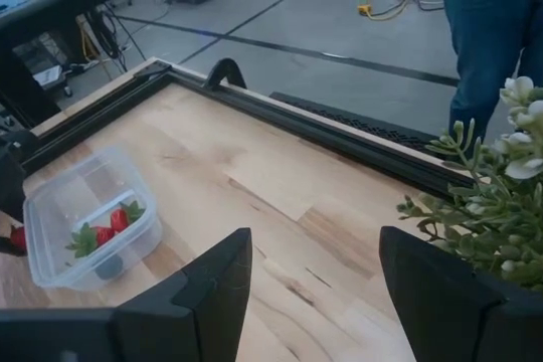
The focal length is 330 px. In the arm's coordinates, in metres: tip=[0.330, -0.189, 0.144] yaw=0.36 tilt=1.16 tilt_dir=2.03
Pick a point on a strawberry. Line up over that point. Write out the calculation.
Strawberry: at (114, 223)
Where the gripper would land: below the image
Error right in the image ≈ -0.229 m
Error up in the image ≈ 0.149 m
Image right, in the arm's axes = (cos(yaw), sin(yaw)) = (cos(0.36), sin(0.36)) = (0.936, 0.352)
Image up, in the arm's axes = (-sin(yaw), cos(yaw)) = (-0.352, 0.936)
Move = error right × image right + error up × image up = -0.229 × (0.936, 0.352) + 0.149 × (-0.352, 0.936) = (-0.267, 0.059) m
Goal = tip + move = (0.330, -0.189) + (-0.267, 0.059) = (0.063, -0.130) m
Length of the move = √((-0.267)² + 0.059²) = 0.273 m
Lined up before moving (within 0.02 m)? 0.273 ≥ 0.02, so no
